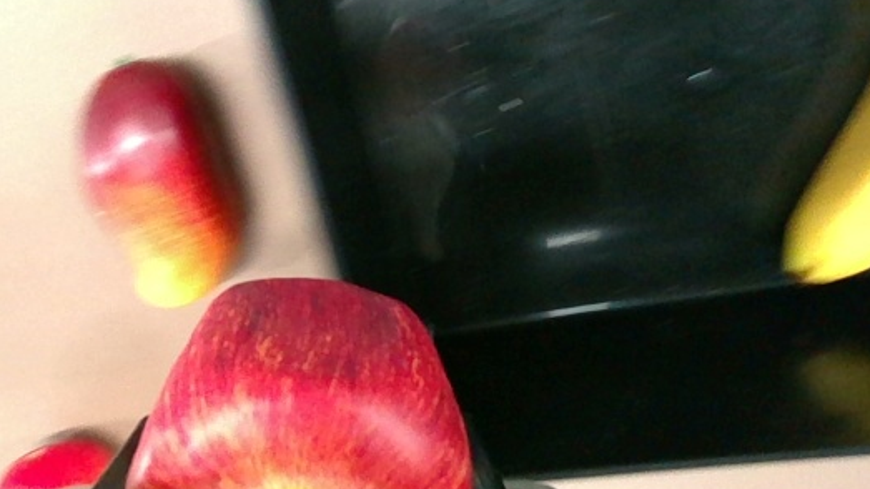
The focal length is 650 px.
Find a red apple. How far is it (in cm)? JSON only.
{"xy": [301, 461], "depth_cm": 10.6}
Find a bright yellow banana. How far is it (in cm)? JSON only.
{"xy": [830, 240], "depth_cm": 27.1}
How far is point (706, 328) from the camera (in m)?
0.30
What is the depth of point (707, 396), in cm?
26.5
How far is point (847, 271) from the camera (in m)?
0.27
